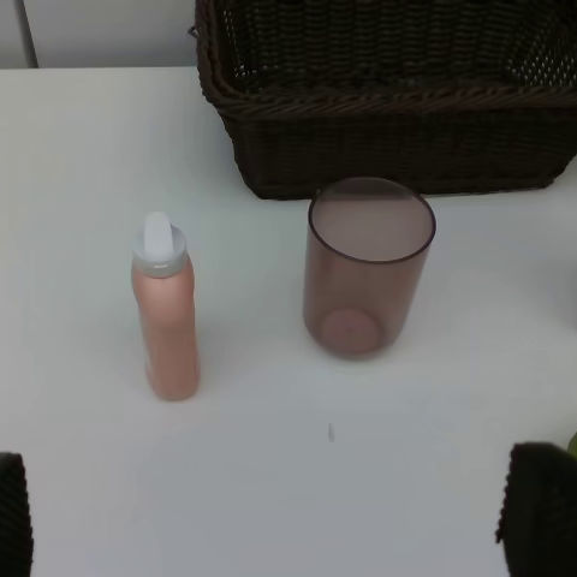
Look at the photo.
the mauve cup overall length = 10.7 cm
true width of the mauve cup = 6.4 cm
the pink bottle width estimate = 2.9 cm
